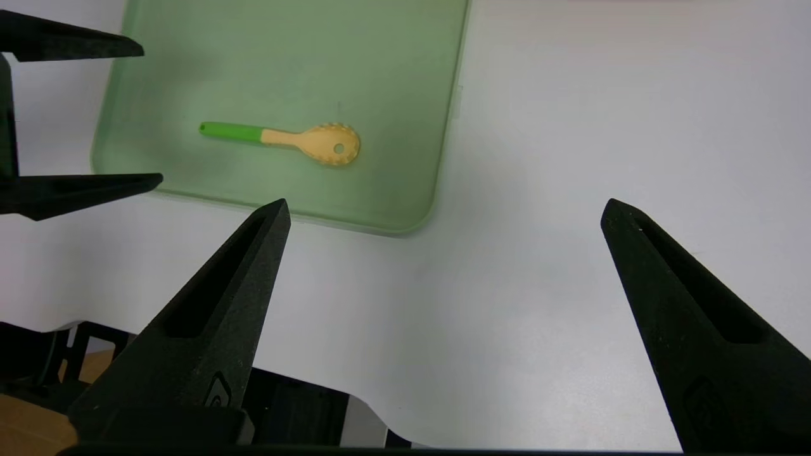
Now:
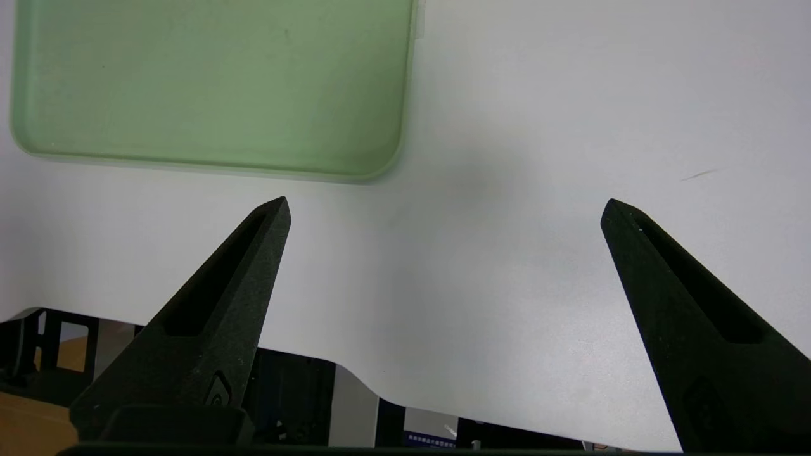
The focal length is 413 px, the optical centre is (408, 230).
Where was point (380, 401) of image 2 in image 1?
[388, 435]
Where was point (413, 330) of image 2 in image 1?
[429, 372]
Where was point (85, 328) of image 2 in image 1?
[111, 344]
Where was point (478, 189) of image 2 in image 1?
[496, 251]
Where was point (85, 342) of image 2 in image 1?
[110, 358]
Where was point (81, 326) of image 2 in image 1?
[107, 342]
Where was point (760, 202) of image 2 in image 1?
[740, 284]
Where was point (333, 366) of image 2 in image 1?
[346, 400]
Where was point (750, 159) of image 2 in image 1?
[731, 246]
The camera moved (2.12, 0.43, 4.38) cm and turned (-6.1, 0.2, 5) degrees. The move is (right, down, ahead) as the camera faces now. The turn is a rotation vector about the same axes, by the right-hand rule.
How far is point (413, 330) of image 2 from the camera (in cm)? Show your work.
Match in image 1: (429, 372)
Lens distortion: small
Without the rotation = (429, 372) rotated by (6.1, -0.2, -5) degrees = (437, 322)
Disparity in x = 437 − 413 = 24 px
Pixels from centre = 437 − 408 = 29 px
Depth = (focal length × move right − pixels from centre × move ahead) ÷ disparity = (413 × 2.12 − 29 × 4.38) ÷ 24 = (875.56 − 127.02) ÷ 24 = 748.54 ÷ 24 = 31.2 cm
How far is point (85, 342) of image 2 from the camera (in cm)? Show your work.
Match in image 1: (110, 358)
Lens distortion: small
Without the rotation = (110, 358) rotated by (6.1, -0.2, -5) degrees = (127, 336)
Disparity in x = 127 − 85 = 42 px
Pixels from centre = 127 − 408 = -281 px
Depth = (focal length × move right − pixels from centre × move ahead) ÷ disparity = (413 × 2.12 − (-281) × 4.38) ÷ 42 = (875.56 − (-1230.78)) ÷ 42 = 2106.34 ÷ 42 = 50.2 cm
